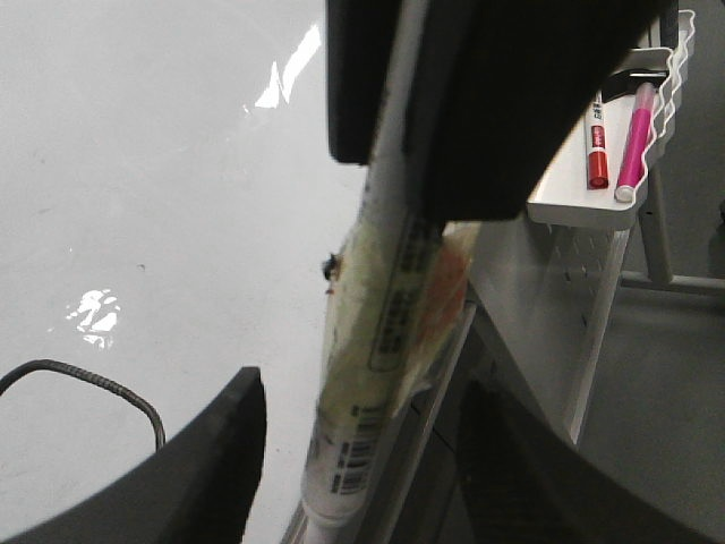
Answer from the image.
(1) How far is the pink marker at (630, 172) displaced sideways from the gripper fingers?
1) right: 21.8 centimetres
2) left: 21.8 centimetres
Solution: 1)
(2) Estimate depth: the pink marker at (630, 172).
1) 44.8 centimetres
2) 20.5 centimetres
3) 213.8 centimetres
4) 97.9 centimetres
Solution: 1)
